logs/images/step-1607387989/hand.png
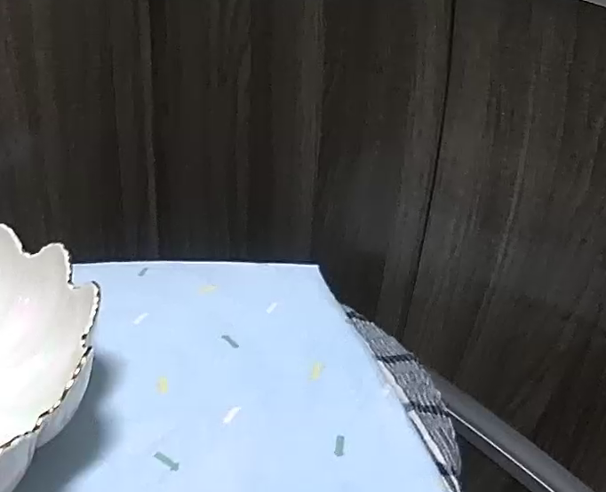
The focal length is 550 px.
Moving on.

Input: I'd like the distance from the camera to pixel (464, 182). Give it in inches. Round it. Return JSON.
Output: {"value_in": 15}
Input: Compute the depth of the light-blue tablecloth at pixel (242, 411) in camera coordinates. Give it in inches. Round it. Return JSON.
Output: {"value_in": 12}
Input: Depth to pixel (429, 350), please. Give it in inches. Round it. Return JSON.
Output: {"value_in": 17}
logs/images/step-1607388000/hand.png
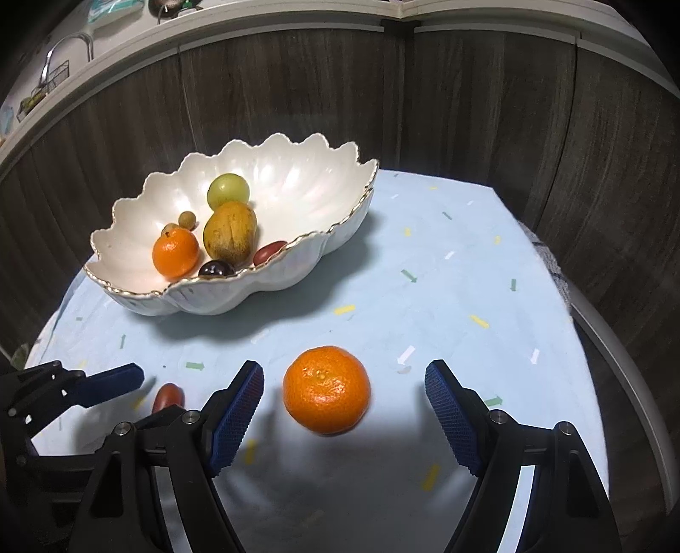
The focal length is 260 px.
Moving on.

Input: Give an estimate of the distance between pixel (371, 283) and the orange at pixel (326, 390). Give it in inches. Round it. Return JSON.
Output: {"value_in": 4}
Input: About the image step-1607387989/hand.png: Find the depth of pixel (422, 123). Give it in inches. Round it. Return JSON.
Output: {"value_in": 15}
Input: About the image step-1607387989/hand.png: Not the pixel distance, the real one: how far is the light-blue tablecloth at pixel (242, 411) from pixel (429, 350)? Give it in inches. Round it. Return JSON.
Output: {"value_in": 8}
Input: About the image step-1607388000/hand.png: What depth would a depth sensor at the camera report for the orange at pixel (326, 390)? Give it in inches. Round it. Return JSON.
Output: {"value_in": 4}
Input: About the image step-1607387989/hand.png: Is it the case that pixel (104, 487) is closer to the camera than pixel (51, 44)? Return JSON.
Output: {"value": true}
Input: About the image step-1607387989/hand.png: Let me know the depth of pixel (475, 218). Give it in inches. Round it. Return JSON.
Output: {"value_in": 15}
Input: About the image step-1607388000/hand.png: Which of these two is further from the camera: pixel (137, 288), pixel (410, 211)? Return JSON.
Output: {"value": "pixel (410, 211)"}
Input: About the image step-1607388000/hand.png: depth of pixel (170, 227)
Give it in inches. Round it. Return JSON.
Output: {"value_in": 9}
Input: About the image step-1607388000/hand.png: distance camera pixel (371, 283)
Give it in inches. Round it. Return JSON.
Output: {"value_in": 8}
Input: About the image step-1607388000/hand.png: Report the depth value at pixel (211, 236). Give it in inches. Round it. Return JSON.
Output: {"value_in": 8}
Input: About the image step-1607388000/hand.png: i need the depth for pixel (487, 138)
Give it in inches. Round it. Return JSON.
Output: {"value_in": 12}
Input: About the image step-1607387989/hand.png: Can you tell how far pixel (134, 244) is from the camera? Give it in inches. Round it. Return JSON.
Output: {"value_in": 27}
